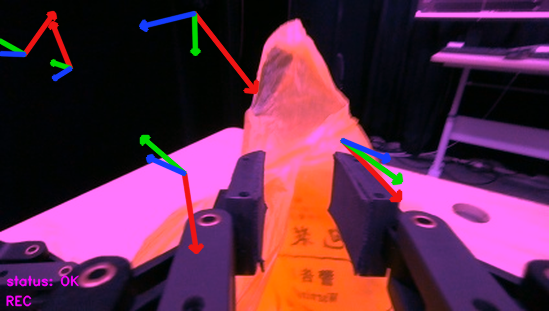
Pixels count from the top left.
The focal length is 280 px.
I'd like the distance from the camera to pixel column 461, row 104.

approximately 1.6 m

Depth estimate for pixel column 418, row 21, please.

approximately 1.6 m

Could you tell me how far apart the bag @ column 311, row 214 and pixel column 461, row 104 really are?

approximately 1.9 m

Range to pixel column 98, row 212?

approximately 0.4 m

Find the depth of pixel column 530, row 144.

approximately 1.5 m

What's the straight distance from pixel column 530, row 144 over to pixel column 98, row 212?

approximately 1.9 m

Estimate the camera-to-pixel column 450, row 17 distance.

approximately 1.5 m

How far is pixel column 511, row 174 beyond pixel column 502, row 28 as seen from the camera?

approximately 0.2 m

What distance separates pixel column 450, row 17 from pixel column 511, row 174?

approximately 1.1 m

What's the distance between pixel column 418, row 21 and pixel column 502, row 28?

approximately 0.4 m

